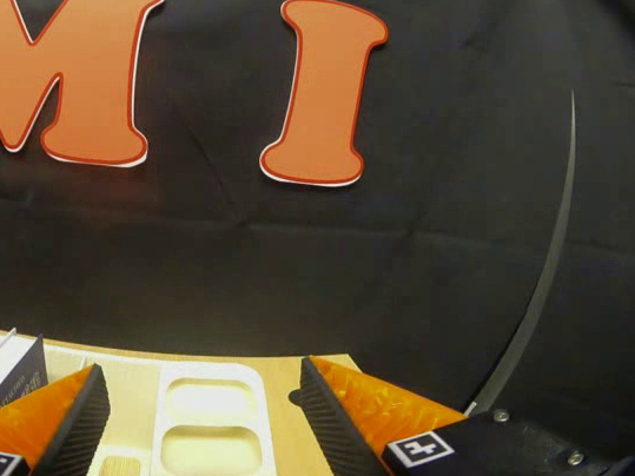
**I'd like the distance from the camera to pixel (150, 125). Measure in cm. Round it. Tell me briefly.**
Looks like 42 centimetres.

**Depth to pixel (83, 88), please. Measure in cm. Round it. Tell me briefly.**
36 centimetres, roughly.

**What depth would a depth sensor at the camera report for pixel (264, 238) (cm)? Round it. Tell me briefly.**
54 centimetres.

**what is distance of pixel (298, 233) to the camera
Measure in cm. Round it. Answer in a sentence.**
Pixel (298, 233) sits about 56 centimetres away.

